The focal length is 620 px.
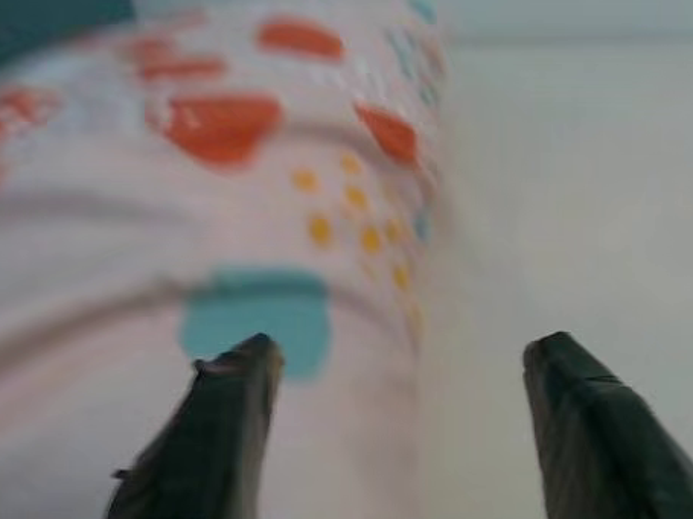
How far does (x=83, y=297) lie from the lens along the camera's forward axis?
0.18 metres

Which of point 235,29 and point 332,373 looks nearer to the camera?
point 332,373

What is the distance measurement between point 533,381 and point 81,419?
0.12 metres

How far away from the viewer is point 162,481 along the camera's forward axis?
70mm

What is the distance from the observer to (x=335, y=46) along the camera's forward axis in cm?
41.5

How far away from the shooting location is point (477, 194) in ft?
1.72

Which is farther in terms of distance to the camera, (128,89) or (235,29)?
(235,29)

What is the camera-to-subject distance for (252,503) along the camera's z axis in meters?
0.08

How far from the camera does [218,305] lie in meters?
0.20

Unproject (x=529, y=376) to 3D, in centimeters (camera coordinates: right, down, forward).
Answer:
(3.1, 2.0, 10.4)

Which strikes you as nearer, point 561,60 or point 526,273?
point 526,273

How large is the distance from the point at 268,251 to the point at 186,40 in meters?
0.26

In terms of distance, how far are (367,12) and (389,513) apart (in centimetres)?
44.4

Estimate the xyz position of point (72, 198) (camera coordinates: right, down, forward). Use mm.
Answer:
(-98, -22, 220)

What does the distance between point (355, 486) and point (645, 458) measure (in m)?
0.11

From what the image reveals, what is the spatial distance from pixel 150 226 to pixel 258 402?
14.1 cm

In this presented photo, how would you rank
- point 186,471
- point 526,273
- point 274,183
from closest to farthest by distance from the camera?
1. point 186,471
2. point 274,183
3. point 526,273

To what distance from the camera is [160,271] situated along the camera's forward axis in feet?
0.65

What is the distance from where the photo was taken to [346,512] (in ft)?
0.52

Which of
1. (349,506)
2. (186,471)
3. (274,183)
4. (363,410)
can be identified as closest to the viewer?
(186,471)

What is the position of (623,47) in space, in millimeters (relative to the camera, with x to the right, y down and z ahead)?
(389, -296, 873)

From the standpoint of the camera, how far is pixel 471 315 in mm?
392

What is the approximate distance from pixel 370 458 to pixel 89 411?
3.20 inches
